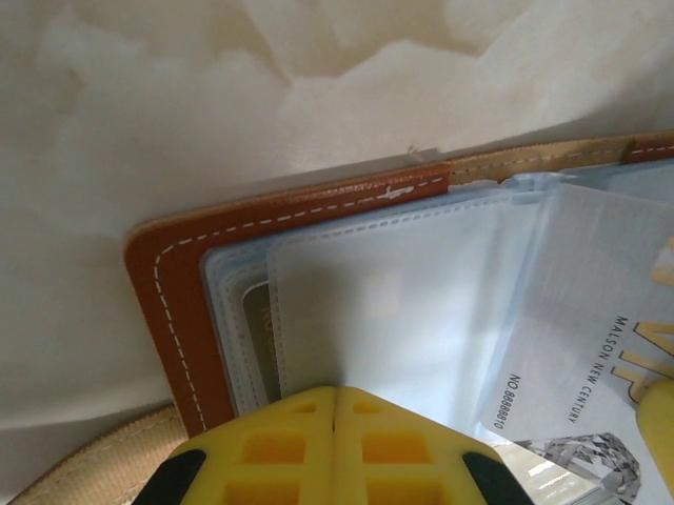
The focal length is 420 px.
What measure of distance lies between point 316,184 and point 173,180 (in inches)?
0.91

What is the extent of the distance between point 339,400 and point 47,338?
53 millimetres

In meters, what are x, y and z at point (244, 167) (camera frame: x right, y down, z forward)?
(-0.013, -0.014, 0.065)

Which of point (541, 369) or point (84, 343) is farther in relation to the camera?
point (541, 369)

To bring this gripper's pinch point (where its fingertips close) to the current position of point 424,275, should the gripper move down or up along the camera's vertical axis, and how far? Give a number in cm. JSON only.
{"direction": "up", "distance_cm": 3.0}

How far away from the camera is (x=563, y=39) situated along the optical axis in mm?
75

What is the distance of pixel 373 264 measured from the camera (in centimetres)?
7.8

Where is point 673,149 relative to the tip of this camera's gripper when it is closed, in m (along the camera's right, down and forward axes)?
(0.079, -0.059, 0.001)

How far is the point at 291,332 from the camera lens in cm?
7.8

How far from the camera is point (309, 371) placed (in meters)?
0.085

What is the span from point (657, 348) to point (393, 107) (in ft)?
0.246

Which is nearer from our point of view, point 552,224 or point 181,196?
point 181,196

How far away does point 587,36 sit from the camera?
0.252 feet

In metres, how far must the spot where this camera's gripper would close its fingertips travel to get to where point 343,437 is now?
0.025

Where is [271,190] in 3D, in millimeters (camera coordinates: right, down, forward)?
(-10, -11, 68)

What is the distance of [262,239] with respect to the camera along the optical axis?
67 millimetres

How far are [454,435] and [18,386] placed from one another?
74 millimetres

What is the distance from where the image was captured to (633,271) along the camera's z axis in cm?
8.3

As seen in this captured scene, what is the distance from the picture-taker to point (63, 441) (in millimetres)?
79

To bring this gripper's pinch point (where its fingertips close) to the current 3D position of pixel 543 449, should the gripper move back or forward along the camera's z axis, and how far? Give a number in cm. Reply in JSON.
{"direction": "forward", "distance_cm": 1.9}

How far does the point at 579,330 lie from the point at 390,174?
0.192ft

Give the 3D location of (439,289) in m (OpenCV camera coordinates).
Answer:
(0.023, 0.007, 0.088)

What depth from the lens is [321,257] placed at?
7.3 centimetres

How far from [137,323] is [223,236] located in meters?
0.023
